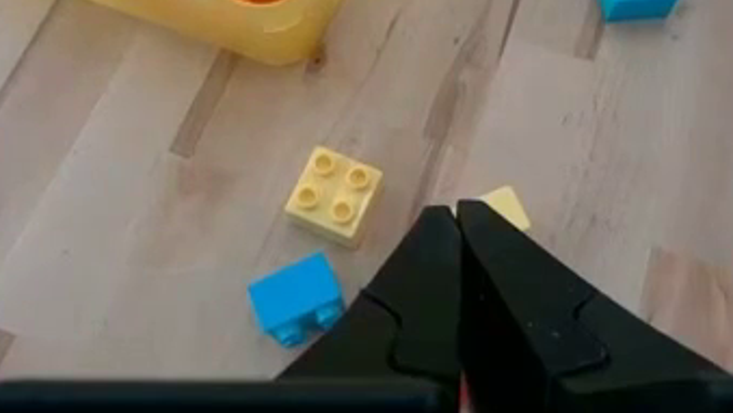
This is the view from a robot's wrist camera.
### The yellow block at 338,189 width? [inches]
1.3 in

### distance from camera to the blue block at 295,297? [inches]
10.4 in

